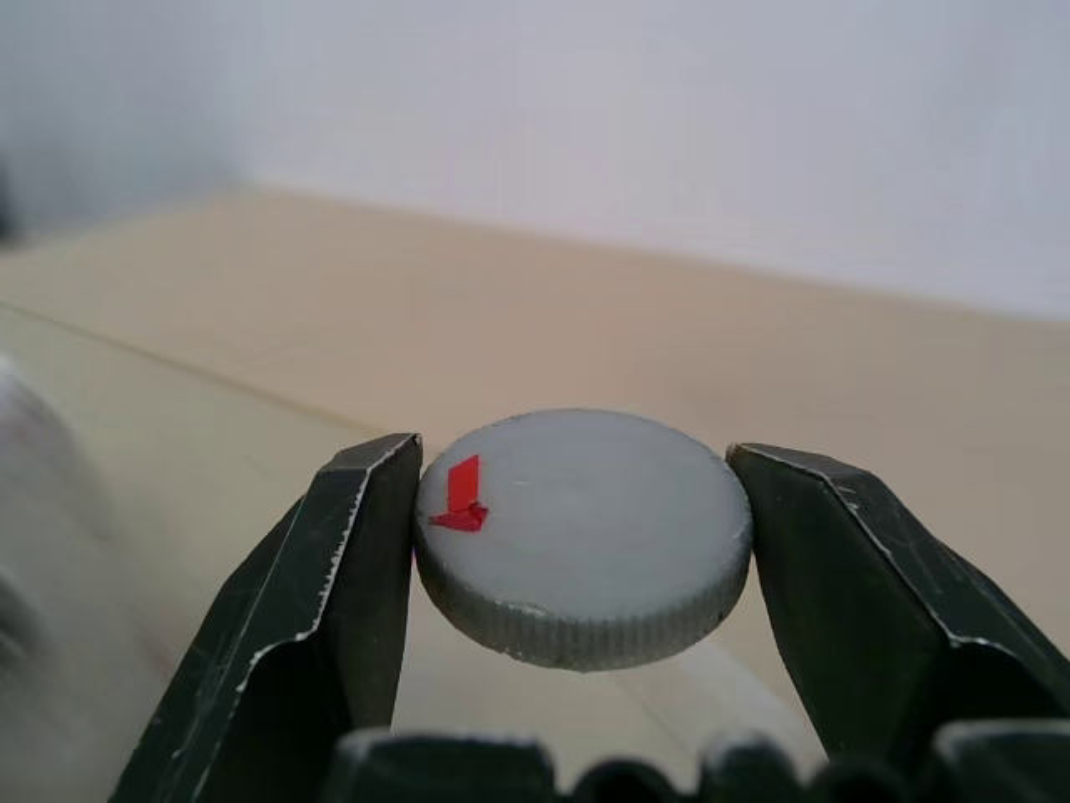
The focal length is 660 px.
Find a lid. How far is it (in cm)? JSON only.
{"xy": [580, 536], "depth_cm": 8.5}
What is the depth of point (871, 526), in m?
0.067
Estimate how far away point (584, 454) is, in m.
0.101
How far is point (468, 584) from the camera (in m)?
0.078
